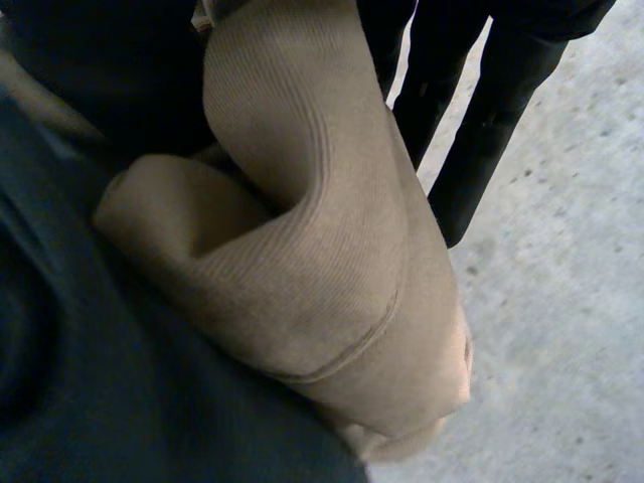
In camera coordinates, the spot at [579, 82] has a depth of 503 mm.
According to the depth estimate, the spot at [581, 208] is 484 mm from the camera.
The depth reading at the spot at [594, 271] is 474 mm.
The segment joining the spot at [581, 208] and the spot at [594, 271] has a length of 77 mm.
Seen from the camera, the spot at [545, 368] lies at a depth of 464 mm.
